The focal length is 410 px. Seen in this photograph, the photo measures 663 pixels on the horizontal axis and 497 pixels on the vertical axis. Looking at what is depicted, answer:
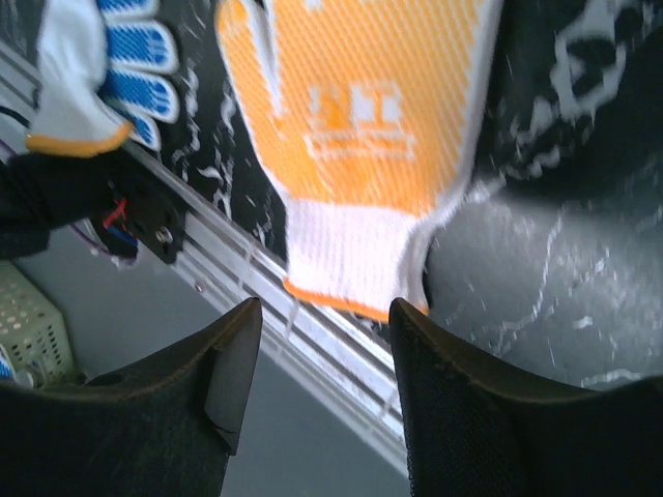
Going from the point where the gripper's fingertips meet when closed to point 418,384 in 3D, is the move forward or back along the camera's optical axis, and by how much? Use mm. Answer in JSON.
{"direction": "back", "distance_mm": 49}

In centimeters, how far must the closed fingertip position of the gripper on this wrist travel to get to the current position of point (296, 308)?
14.7

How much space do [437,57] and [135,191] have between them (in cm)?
26.9

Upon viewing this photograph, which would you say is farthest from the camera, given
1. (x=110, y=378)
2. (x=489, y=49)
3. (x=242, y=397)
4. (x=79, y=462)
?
(x=489, y=49)

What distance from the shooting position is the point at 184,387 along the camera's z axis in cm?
7.1

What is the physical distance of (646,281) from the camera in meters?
0.160

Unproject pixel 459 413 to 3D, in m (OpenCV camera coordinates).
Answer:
(0.022, 0.028, 0.070)

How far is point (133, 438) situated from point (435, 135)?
0.154 metres

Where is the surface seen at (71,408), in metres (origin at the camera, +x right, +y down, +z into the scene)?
(-0.028, 0.017, 0.043)

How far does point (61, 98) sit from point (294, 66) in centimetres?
21.1

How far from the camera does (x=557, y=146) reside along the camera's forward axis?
15.8cm

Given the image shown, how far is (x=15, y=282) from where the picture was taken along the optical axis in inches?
24.28

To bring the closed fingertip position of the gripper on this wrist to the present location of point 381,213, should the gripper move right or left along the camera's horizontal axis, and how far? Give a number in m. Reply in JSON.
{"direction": "right", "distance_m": 0.026}

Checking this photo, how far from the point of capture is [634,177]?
14.8cm

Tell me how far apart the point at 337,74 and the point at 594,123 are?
0.105 m

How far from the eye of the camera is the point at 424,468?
9.4 cm

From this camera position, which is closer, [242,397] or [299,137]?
[242,397]

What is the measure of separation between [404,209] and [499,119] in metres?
0.055

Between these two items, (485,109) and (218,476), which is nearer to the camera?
(218,476)

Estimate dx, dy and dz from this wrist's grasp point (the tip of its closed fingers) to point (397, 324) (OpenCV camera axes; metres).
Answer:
(0.023, 0.003, -0.020)

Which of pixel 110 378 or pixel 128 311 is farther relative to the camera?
pixel 128 311

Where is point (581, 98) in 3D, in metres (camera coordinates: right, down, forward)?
(0.092, -0.057, 0.148)

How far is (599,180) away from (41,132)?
0.354 metres

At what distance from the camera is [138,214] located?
345mm

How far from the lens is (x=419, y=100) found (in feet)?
0.550

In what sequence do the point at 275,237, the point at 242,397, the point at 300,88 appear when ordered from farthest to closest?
the point at 275,237
the point at 300,88
the point at 242,397

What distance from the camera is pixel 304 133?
0.656 ft
